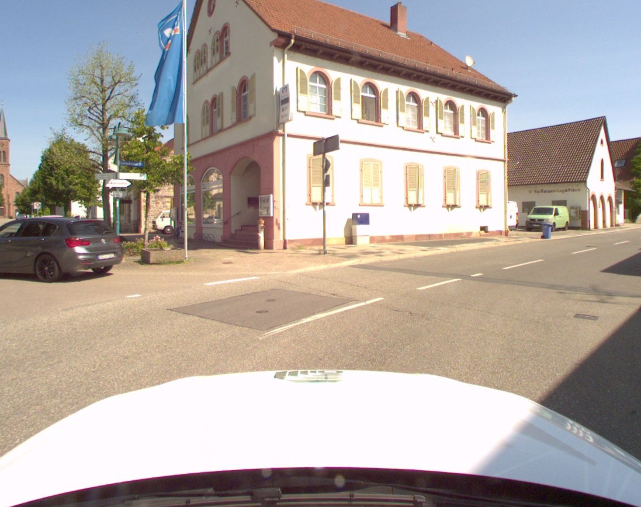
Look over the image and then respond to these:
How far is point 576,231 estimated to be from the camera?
33.3 meters

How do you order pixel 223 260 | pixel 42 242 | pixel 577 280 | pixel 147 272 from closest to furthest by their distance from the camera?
pixel 42 242
pixel 577 280
pixel 147 272
pixel 223 260

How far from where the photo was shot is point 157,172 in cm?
1519

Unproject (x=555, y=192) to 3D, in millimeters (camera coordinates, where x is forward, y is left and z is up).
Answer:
(36939, -20128, 5272)

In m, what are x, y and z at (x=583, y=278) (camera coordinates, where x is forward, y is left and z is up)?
(10.44, -6.23, -0.55)

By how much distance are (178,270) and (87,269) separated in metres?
2.66

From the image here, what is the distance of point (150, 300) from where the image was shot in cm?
752

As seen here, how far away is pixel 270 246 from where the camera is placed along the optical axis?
16.7 m

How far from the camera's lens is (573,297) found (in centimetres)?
812

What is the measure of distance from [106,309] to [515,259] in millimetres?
12406

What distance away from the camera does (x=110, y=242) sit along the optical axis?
31.5 feet

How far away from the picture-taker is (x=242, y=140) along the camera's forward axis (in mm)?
18466

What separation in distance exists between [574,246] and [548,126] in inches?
1086

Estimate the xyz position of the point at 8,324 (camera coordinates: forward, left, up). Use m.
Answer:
(5.84, 4.34, -0.97)

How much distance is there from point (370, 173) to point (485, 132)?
9.46 m

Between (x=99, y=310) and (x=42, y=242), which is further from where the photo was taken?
(x=42, y=242)

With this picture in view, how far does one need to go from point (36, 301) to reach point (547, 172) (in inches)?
1563

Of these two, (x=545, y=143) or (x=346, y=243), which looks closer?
(x=346, y=243)

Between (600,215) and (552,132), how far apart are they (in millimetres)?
9024

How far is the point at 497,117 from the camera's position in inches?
972

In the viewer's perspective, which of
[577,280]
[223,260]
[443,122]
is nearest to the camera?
[577,280]

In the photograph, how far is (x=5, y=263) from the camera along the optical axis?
924cm
